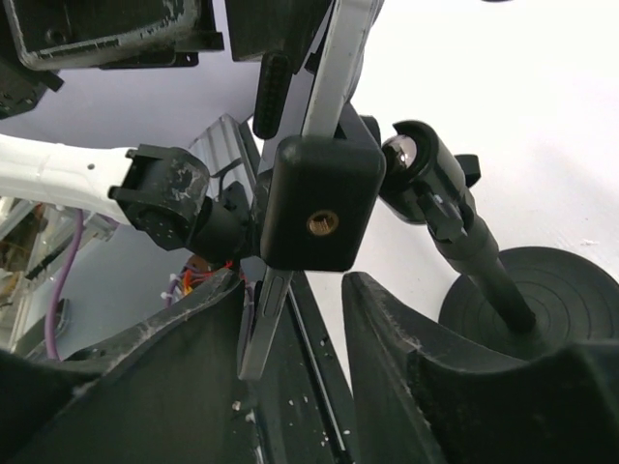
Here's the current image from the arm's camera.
> Tell me how far into the scene the surface at 597,326 sits, measured from the camera.
24.5cm
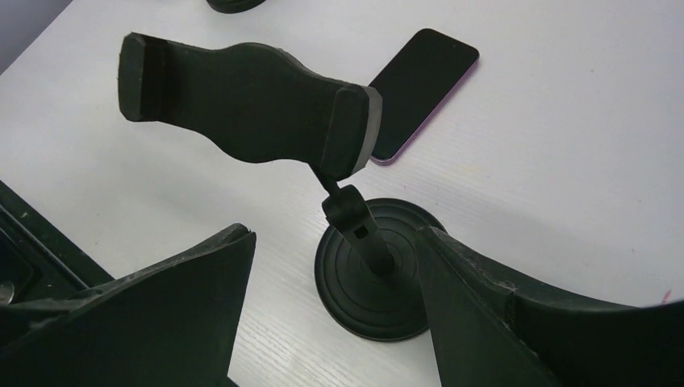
> Tell me how far into the scene the surface at 93,228 sits, measured from the camera.
36.3cm
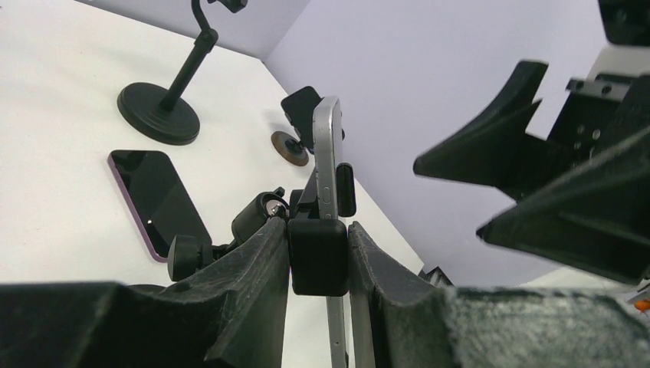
> Tell me how far into the scene the surface at 261,189 sits, measured from the camera.
53.6cm
